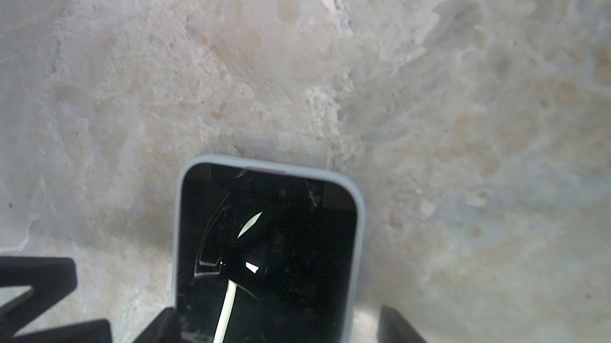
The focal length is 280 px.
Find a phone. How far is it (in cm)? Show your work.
Position in the image: (268, 221)
Edges: (174, 283), (354, 290)
Apparent span = √((354 − 174)² + (290 − 283)²) = 180 px
Physical span ≈ 8.0 cm
Distance from the camera = focal length × physical span ÷ apparent span = 280 × 8.0 ÷ 180 = 12.4 cm
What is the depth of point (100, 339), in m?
0.096
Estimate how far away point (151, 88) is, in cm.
12.6
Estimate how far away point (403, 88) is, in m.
0.101
